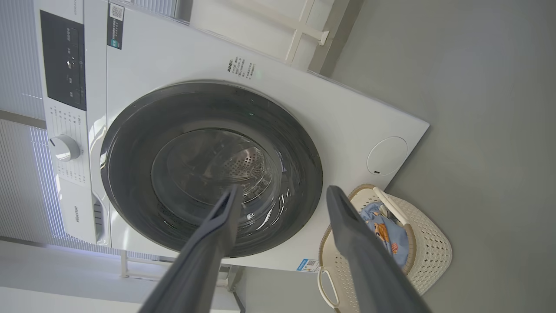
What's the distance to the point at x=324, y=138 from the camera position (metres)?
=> 0.475m
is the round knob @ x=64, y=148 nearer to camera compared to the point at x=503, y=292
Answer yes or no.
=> no
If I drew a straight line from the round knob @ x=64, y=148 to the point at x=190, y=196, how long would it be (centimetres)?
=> 27.4cm
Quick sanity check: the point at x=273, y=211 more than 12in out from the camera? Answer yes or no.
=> yes
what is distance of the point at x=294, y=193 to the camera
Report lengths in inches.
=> 19.6in
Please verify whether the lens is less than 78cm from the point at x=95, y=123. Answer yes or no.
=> yes
